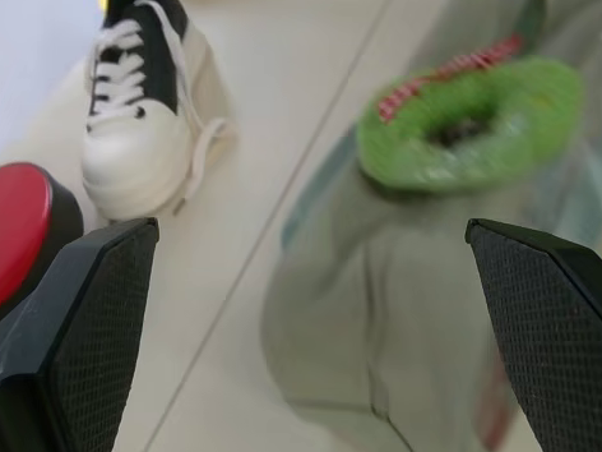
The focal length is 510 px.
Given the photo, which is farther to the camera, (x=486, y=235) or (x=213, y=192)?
(x=213, y=192)

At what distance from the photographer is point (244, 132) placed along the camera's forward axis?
1.474 feet

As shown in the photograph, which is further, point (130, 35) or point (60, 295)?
point (130, 35)

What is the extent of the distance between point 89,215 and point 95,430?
407 mm

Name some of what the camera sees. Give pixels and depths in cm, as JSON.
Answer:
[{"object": "keychain", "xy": [471, 128], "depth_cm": 18.5}]

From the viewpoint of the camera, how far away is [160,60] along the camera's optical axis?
425mm

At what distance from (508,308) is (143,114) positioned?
37.0 centimetres

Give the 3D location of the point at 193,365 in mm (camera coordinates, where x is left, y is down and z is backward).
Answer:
(72, 94, -338)

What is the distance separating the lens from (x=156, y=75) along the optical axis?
419 mm

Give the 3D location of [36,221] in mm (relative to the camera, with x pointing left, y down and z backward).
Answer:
(192, -3, -353)

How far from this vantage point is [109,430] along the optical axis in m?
0.073

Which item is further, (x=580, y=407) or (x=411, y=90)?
(x=411, y=90)

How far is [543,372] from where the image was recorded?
8.0cm

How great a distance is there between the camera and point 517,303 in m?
0.088

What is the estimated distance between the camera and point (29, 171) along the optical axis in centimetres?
39.6

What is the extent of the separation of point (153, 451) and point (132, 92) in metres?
0.275

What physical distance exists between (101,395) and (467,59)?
0.183 meters

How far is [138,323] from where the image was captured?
87 millimetres
